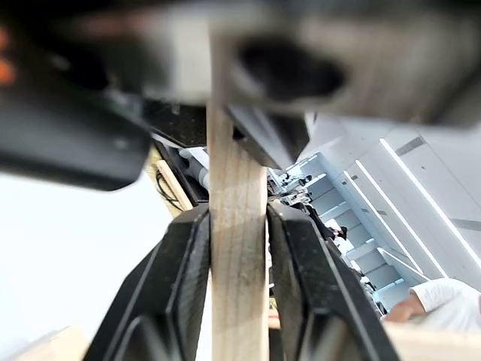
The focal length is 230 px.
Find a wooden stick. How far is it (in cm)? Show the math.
Position in the image: (237, 197)
Edges: (211, 234), (264, 233)
Span in pixels = √((264 - 211)² + (234 - 233)²) = 53 px
Real span ≈ 2.0 cm
Distance = focal length × real span / span in pixels = 230 × 2.0 / 53 = 8.7 cm
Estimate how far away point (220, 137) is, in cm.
8.2
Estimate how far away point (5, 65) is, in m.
0.04
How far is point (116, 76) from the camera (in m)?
0.05
